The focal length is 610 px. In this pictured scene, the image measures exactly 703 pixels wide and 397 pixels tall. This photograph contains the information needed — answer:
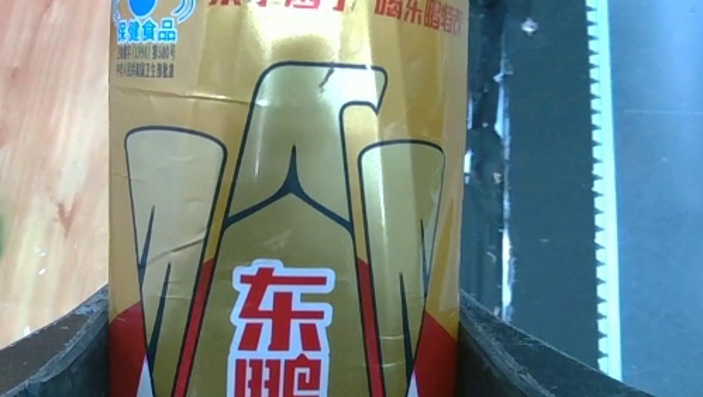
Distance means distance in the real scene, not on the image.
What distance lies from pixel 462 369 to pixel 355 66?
0.178ft

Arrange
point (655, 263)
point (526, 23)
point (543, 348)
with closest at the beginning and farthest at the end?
point (543, 348), point (655, 263), point (526, 23)

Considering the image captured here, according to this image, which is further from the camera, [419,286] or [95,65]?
[95,65]

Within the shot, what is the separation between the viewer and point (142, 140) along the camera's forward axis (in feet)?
0.298

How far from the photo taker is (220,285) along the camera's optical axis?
88 mm

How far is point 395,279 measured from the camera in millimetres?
93

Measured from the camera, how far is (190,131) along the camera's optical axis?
8.8 centimetres

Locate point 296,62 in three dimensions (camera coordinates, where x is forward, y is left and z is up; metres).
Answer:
(0.087, 0.008, 0.019)

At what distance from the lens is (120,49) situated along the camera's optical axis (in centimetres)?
9.2

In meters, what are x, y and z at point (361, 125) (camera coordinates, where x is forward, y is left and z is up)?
(0.090, -0.001, 0.011)

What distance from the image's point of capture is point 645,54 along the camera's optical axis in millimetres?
418

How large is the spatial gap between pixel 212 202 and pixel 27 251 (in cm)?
32.8

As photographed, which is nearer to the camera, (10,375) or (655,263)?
(10,375)

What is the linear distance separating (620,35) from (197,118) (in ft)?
1.311

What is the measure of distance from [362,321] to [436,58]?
0.138ft

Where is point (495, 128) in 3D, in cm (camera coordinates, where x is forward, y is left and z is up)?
(39.8, -9.0, 4.4)

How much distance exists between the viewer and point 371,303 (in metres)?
0.091

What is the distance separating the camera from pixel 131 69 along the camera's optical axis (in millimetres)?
91

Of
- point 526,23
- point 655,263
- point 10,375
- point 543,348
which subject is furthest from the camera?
point 526,23

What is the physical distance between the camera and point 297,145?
8.8cm

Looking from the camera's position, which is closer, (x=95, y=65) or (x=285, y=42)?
(x=285, y=42)

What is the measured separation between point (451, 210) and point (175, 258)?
4.6cm

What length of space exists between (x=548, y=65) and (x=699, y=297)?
0.549 feet
